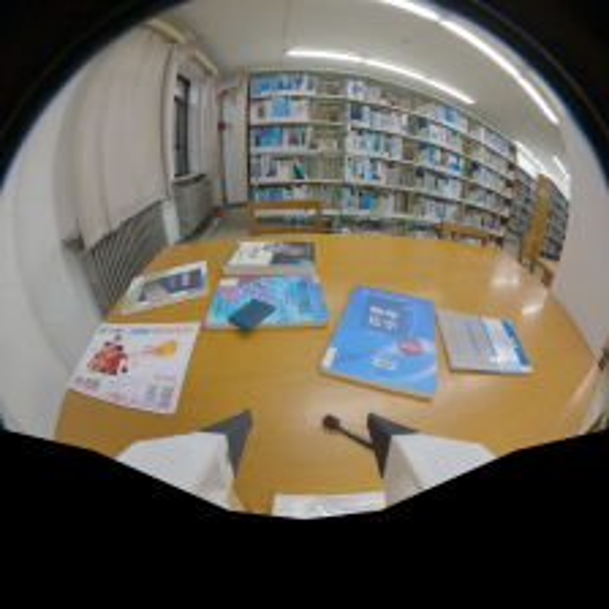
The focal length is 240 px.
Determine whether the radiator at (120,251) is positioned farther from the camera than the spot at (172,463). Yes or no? Yes.
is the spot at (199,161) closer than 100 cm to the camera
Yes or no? No.
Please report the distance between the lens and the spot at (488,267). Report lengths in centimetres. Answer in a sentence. The spot at (488,267) sits 76.8 cm from the camera.
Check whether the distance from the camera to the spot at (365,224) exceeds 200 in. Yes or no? No.
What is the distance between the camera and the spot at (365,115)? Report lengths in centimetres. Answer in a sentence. In camera coordinates, the spot at (365,115) has a depth of 170.0 cm.
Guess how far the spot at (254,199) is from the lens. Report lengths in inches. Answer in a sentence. Relative to the camera, the spot at (254,199) sits at a depth of 85.2 in.
